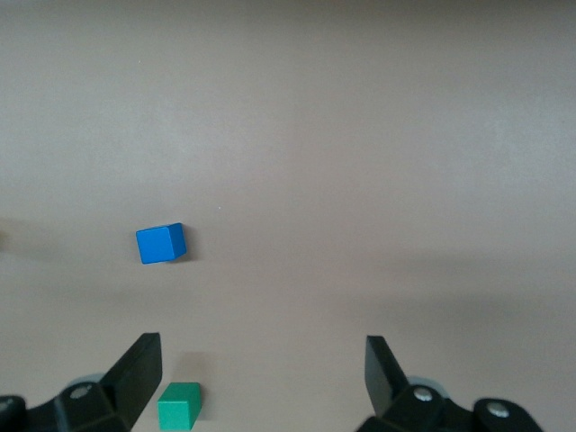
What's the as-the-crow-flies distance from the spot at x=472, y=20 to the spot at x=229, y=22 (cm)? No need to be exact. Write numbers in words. Thirty-five centimetres
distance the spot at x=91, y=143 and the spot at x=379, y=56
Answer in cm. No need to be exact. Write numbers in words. Forty-five centimetres
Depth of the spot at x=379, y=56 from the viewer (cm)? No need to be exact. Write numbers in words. Fifty centimetres
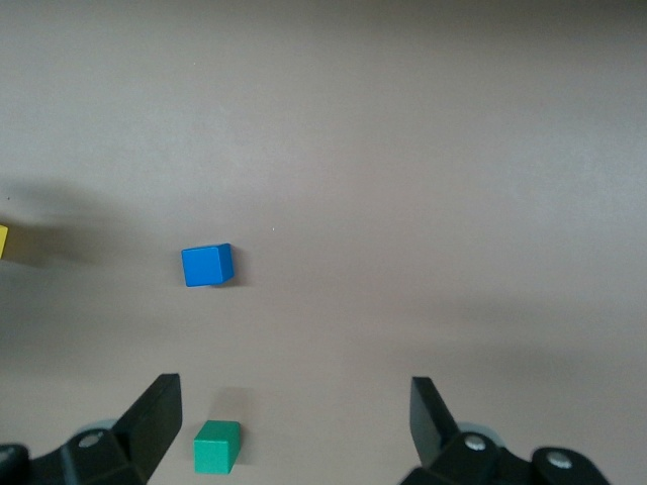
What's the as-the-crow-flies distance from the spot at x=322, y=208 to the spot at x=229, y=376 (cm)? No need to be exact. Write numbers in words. Twenty-eight centimetres
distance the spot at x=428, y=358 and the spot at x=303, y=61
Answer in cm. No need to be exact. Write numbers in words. Forty-four centimetres
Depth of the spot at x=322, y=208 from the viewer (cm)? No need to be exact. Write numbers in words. Fifty-three centimetres
